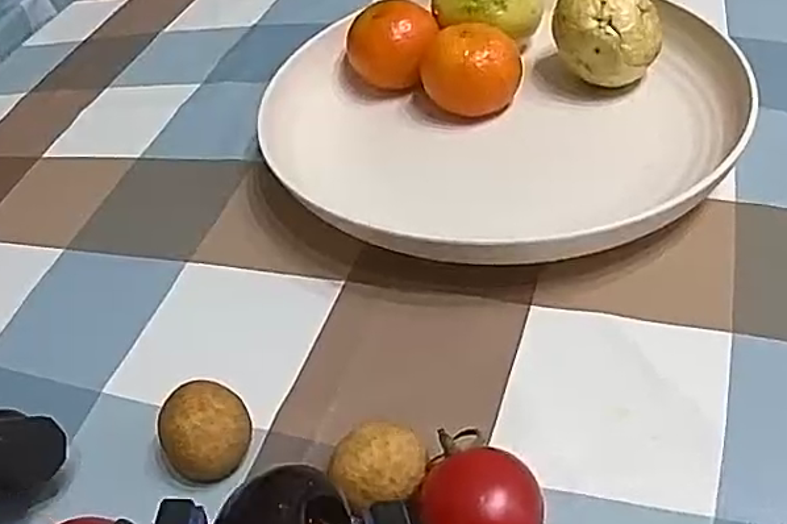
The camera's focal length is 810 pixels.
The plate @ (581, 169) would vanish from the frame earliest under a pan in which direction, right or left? Left.
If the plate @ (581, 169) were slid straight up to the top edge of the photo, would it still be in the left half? No.
